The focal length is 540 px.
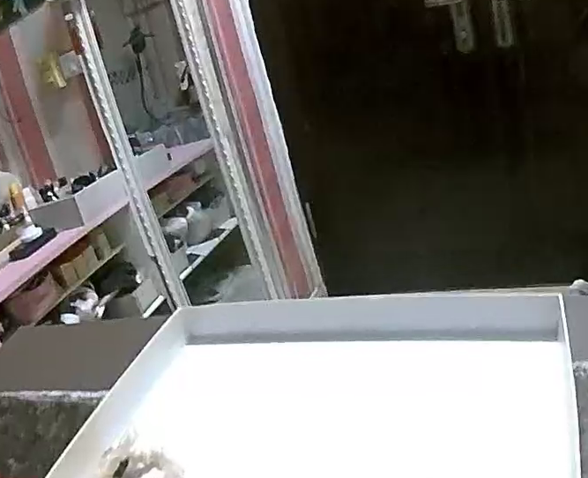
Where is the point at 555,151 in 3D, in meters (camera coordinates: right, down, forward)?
(0.844, -0.325, 1.638)

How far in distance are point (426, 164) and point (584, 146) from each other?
54.2 centimetres

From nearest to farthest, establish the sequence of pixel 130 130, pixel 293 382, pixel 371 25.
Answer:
1. pixel 293 382
2. pixel 371 25
3. pixel 130 130

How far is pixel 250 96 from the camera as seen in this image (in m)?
1.767

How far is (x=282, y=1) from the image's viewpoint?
173.2 cm

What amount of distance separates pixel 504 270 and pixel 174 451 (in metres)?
1.738

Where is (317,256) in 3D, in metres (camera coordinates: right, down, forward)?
(0.092, 0.066, 2.111)

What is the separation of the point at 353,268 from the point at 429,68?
2.696ft

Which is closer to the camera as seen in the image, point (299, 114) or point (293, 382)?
point (293, 382)

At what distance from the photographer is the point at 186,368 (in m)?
0.461

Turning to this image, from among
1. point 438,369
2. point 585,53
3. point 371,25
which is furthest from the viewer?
point 371,25

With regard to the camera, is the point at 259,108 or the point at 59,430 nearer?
the point at 59,430

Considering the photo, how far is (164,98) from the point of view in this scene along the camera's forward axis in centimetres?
204.3

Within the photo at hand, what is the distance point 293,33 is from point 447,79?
21.03 inches

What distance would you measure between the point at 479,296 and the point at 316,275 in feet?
5.594

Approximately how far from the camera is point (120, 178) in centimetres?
176.4

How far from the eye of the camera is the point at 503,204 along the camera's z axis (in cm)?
177.6

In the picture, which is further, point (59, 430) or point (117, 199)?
point (117, 199)

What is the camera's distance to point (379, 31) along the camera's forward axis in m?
1.677

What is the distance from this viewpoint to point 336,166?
6.353ft

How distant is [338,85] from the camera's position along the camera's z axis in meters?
1.804

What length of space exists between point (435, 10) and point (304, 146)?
26.34 inches

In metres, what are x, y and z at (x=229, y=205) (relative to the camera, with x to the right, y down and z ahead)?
(-0.302, -0.161, 2.551)
